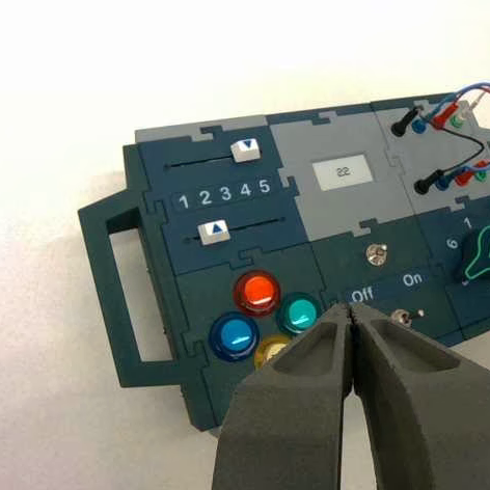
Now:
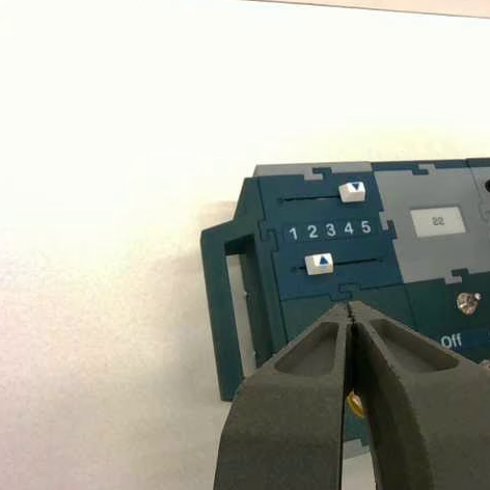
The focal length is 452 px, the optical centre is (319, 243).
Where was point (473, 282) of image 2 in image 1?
[383, 232]
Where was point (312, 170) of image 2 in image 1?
[201, 130]
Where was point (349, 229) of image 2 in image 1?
[246, 191]
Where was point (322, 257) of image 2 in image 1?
[215, 225]
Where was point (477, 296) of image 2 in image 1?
[385, 246]
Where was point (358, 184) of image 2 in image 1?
[250, 141]
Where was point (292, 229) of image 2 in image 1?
[182, 198]
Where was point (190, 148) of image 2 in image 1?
[69, 116]
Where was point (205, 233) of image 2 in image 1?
[82, 212]
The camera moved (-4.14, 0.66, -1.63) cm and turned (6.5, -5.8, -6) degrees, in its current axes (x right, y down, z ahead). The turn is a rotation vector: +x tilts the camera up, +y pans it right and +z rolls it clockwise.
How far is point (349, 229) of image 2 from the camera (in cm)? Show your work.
Match in image 1: (246, 191)
Lens distortion: small
With the camera's turn undone = (246, 191) rotated by (-6.5, 5.8, 6) degrees = (296, 238)
Disparity in x = 296 - 349 = -53 px
Pixels from centre = 296 - 319 = -23 px
Depth = (focal length * move right - pixels from centre * move ahead) / disparity = (452 * (-4.14) - (-23) * (-1.63)) / (-53) = (-1871.28 - 37.49) / (-53) = -1908.77 / (-53) = 36.0 cm
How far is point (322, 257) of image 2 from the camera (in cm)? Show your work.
Match in image 1: (215, 225)
Lens distortion: small
With the camera's turn undone = (215, 225) rotated by (-6.5, 5.8, 6) degrees = (262, 268)
Disparity in x = 262 - 322 = -60 px
Pixels from centre = 262 - 319 = -57 px
Depth = (focal length * move right - pixels from centre * move ahead) / disparity = (452 * (-4.14) - (-57) * (-1.63)) / (-60) = (-1871.28 - 92.91) / (-60) = -1964.19 / (-60) = 32.7 cm
